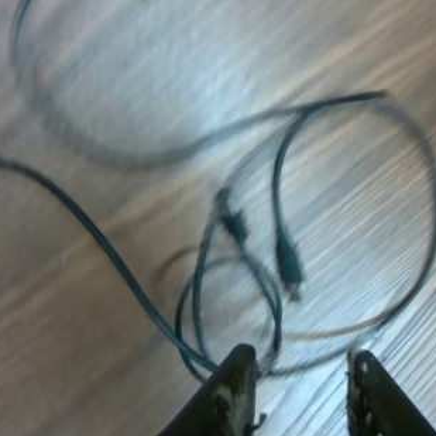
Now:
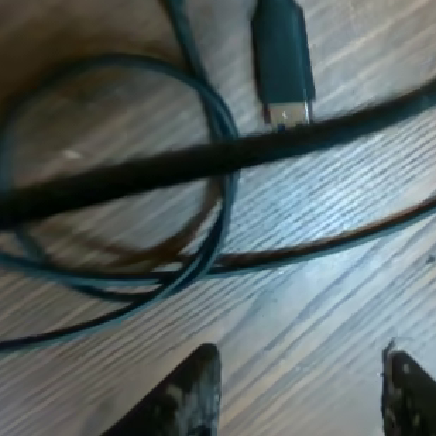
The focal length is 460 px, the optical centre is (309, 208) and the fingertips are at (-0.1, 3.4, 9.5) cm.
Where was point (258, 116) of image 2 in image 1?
[283, 287]
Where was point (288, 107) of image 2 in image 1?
[297, 284]
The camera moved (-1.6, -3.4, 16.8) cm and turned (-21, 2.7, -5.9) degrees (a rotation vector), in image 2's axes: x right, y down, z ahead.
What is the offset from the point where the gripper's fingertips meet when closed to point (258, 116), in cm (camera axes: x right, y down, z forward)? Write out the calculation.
Match in image 1: (283, 287)
Lens distortion: small
Without the rotation = (283, 287) rotated by (21, -2.7, 5.9) degrees = (261, 112)
Parallax in y = 112 - 116 = -4 px, too small to triangulate
Depth: about 13.9 cm
Right of the camera = (x - centre x) * depth / focal length = (258 - 309) * 13.9 / 460 = -1.5 cm
Down from the camera = (y - centre y) * depth / focal length = (116 - 208) * 13.9 / 460 = -2.8 cm
From the fingertips = (right, down, depth) - fingertips = (-1.5, -2.8, 13.9) - (-0.1, 3.4, 9.5) = (-1.4, -6.2, 4.4) cm
If I closed now, would that point be between the fingertips? no
